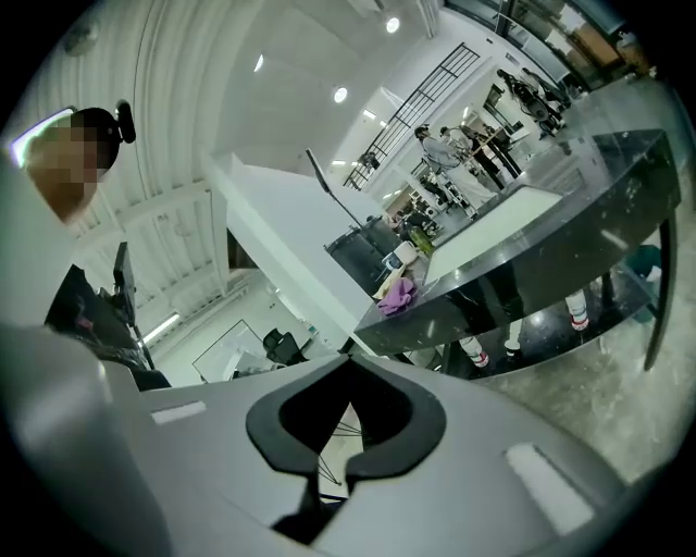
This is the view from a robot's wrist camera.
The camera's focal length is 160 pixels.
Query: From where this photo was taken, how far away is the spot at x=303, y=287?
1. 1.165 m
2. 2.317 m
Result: 1
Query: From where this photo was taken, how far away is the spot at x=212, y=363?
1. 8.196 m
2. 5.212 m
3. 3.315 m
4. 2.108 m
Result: 4
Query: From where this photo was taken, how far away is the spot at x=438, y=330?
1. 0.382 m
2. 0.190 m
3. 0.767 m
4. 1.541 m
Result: 1
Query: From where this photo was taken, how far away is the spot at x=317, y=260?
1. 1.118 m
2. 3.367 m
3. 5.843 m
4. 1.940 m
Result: 1
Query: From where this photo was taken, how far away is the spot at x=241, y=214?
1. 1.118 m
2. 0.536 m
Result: 1
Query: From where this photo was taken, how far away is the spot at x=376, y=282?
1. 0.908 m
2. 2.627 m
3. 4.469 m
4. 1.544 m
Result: 4
